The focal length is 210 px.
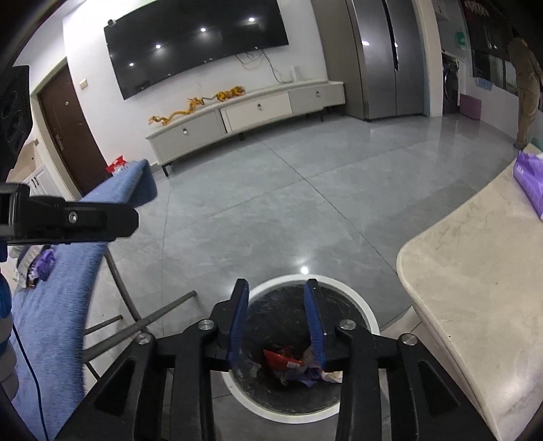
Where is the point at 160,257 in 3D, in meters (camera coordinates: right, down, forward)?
(-0.544, 0.120, 0.871)

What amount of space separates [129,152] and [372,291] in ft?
7.162

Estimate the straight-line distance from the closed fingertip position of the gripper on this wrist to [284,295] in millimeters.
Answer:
254

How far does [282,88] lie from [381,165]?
3.591ft

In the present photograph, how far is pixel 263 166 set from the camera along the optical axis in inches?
50.29

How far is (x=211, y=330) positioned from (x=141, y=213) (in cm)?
149.2

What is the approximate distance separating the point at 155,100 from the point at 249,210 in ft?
4.865

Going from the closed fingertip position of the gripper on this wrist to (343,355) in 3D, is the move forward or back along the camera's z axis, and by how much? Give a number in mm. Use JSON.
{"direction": "back", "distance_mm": 62}

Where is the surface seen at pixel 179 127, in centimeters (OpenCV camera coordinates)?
(-76.5, -82.6, 137.5)

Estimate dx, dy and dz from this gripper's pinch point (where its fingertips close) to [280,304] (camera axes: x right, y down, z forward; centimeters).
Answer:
(0.7, 10.0, 24.9)

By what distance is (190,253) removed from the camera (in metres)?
0.844

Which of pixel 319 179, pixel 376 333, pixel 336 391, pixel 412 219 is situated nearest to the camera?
pixel 376 333

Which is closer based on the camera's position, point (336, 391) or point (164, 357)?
point (164, 357)

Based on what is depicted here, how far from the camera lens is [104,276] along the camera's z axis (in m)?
0.861

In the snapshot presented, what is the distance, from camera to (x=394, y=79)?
4.367 feet

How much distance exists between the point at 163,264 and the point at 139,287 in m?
0.160

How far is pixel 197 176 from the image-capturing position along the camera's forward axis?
141.0 centimetres

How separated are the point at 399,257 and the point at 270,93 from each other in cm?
175.6

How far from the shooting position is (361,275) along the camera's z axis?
0.609 m

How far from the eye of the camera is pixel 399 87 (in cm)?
139.2

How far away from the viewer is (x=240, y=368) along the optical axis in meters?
0.284

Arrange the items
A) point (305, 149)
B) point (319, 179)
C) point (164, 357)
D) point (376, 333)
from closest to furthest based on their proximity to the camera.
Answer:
point (164, 357), point (376, 333), point (319, 179), point (305, 149)

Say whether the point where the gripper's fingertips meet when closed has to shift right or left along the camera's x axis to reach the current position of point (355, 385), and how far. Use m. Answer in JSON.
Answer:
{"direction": "right", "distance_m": 0.023}

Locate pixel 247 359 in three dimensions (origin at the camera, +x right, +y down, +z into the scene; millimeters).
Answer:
(-50, 223, 313)

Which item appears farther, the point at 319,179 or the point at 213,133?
the point at 213,133

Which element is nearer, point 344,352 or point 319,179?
point 344,352

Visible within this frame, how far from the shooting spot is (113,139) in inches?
54.91
